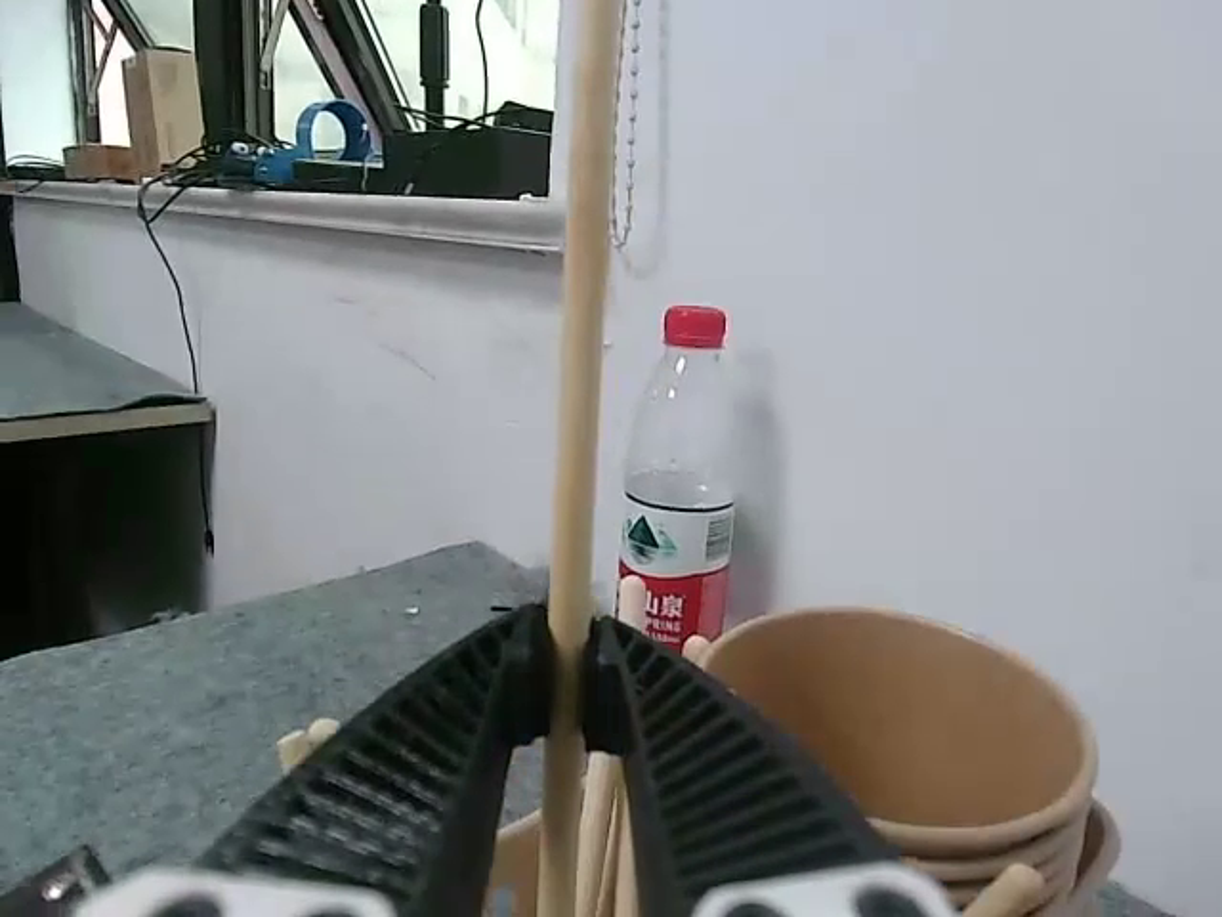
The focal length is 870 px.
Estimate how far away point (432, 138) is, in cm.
71.6
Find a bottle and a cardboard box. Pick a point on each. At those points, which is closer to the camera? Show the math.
Bottle: at (676, 539), depth: about 44.4 cm
Cardboard box: at (159, 77), depth: about 129.5 cm
Comparison: 44.4 < 129.5
Answer: bottle
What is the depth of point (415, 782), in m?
0.089
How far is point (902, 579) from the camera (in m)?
0.429
